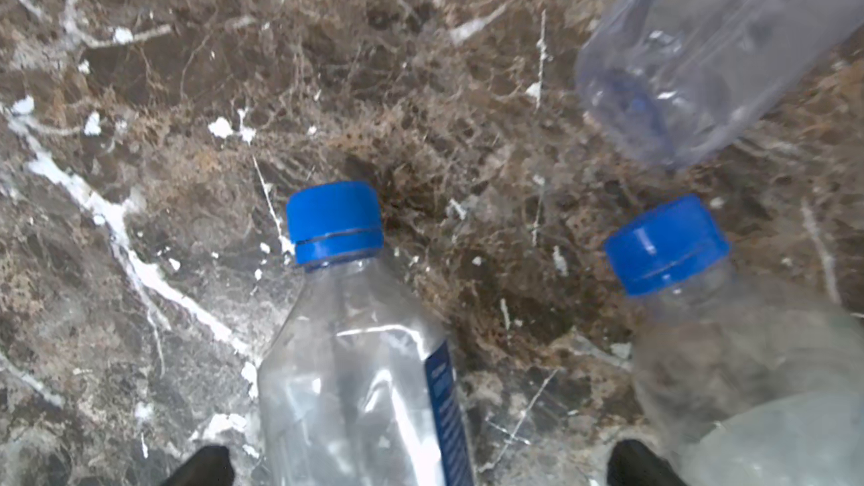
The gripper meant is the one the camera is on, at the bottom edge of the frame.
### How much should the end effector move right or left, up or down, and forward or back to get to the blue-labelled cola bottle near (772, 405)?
right by 0.085 meters, up by 0.000 meters, forward by 0.014 meters

